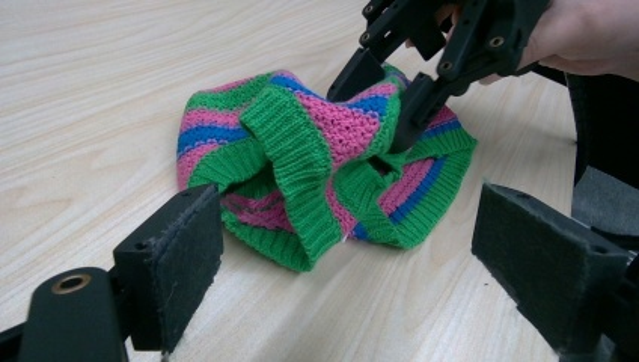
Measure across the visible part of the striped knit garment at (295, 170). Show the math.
True span ≈ 17.8 cm
Edges: (178, 177), (470, 161)
Span in pixels = √((470 − 178)² + (177 − 161)²) = 292 px
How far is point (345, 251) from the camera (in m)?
0.17
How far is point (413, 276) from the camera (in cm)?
17.2
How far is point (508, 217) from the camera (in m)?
0.08
